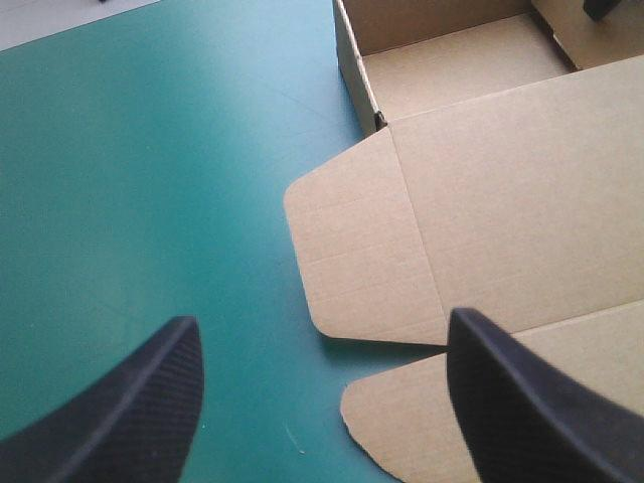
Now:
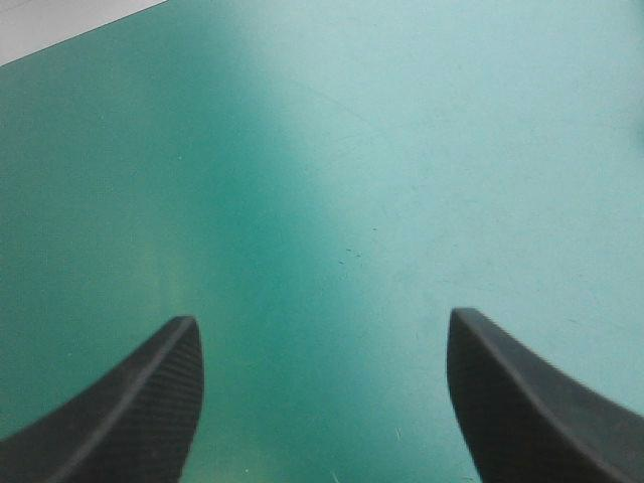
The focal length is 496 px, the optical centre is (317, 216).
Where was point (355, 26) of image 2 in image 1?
[315, 35]
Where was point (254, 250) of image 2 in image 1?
[216, 229]
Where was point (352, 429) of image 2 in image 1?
[304, 384]
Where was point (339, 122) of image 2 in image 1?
[299, 117]
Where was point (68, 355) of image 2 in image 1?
[31, 326]
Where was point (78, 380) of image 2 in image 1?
[41, 349]
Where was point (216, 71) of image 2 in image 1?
[185, 70]
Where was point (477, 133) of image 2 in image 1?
hidden
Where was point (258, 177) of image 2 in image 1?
[221, 164]
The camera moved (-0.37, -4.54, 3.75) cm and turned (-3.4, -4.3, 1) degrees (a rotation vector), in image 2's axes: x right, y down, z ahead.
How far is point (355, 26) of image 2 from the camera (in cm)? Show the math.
Match in image 1: (315, 35)
Lens distortion: small
Without the rotation = (315, 35) rotated by (3.4, 4.3, -1) degrees = (349, 0)
Disparity in y = 0 − 26 = -26 px
Pixels from centre = 0 − 216 = -216 px
Depth = (focal length × move down − pixels from centre × move ahead) ÷ disparity = (496 × (-4.54) − (-216) × 3.75) ÷ (-26) = (-2251.84 − (-810)) ÷ (-26) = -1441.84 ÷ (-26) = 55.5 cm
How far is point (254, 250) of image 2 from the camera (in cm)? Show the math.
Match in image 1: (216, 229)
Lens distortion: small
Without the rotation = (216, 229) rotated by (3.4, 4.3, -1) degrees = (254, 201)
Disparity in y = 201 − 250 = -49 px
Pixels from centre = 201 − 216 = -15 px
Depth = (focal length × move down − pixels from centre × move ahead) ÷ disparity = (496 × (-4.54) − (-15) × 3.75) ÷ (-49) = (-2251.84 − (-56.25)) ÷ (-49) = -2195.59 ÷ (-49) = 44.8 cm
